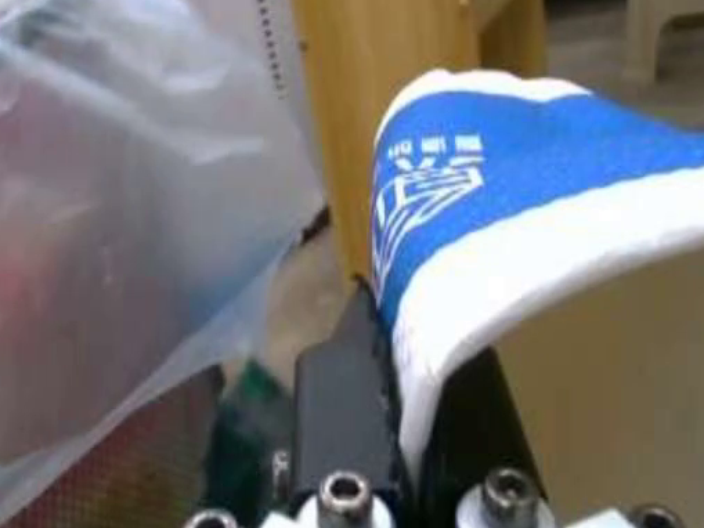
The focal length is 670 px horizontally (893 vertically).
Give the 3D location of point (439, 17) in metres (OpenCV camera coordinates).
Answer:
(0.100, -0.214, 0.803)

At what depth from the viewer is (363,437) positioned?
10.0 centimetres

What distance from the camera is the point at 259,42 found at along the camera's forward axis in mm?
1143

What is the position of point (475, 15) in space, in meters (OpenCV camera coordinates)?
(0.142, -0.215, 0.804)

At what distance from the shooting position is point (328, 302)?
1.009m

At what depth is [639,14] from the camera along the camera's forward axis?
139.3 centimetres

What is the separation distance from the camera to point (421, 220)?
122 millimetres

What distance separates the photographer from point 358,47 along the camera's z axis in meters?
0.861

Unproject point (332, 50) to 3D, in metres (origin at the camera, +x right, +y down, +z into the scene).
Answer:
(-0.026, -0.205, 0.878)

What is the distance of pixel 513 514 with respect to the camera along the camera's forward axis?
0.279ft

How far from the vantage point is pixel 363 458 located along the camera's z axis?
9.6cm

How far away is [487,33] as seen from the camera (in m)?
0.936
